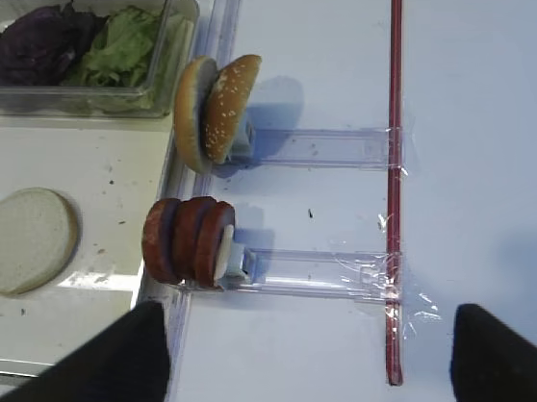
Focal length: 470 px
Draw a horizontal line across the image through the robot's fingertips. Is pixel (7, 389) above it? no
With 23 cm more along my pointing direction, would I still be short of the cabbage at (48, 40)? yes
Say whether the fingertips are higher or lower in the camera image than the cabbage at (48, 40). lower
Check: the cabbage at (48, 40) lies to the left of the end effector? yes
